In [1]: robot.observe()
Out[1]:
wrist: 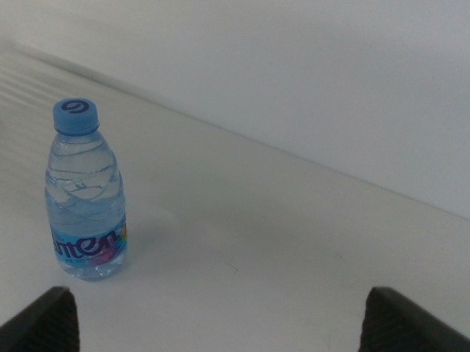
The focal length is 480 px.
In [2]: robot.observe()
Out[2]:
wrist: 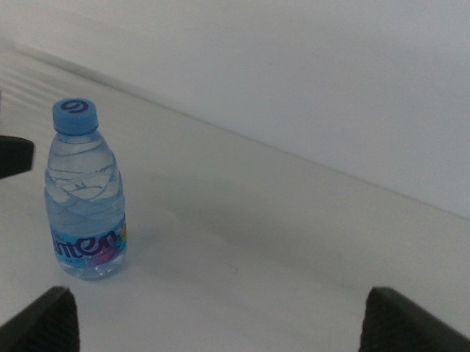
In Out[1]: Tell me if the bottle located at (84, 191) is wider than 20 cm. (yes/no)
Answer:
No
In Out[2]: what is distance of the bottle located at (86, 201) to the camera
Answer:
The camera is separated from the bottle located at (86, 201) by 38.0 cm.
